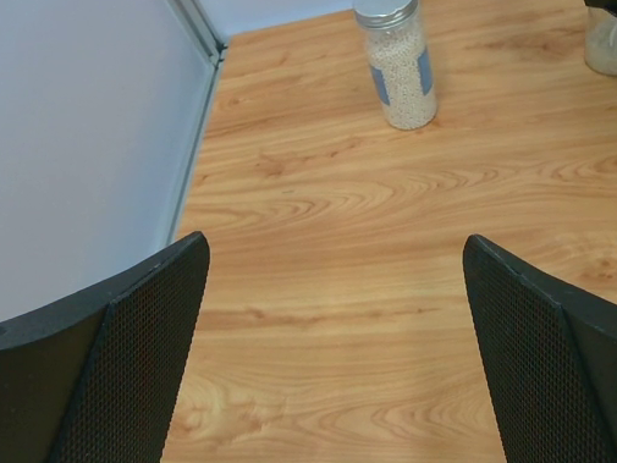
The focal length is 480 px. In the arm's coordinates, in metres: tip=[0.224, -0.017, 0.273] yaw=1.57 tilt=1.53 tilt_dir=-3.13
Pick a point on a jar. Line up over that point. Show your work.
Jar: at (386, 9)
Spot straight below the gripper: (439, 422)
Gap right in the image ≈ 0.011 m (measured parallel to the ground, though from here the point appears left of the landing spot)
Gap up in the image ≈ 0.296 m
Image right, in the arm's axes = (cos(yaw), sin(yaw)) = (cos(1.57), sin(1.57)) = (0.001, 1.000)
Image up, in the arm's axes = (-sin(yaw), cos(yaw)) = (-1.000, 0.001)
Move = gap right * image right + gap up * image up = 0.011 * (0.001, 1.000) + 0.296 * (-1.000, 0.001) = (-0.296, 0.011) m
New position = tip + move = (0.224, -0.017) + (-0.296, 0.011) = (-0.072, -0.006) m
Length of the move = sqrt((-0.296)^2 + 0.011^2) = 0.296 m
Lined up to begin with (within 0.02 m)? 0.296 >= 0.02, so no
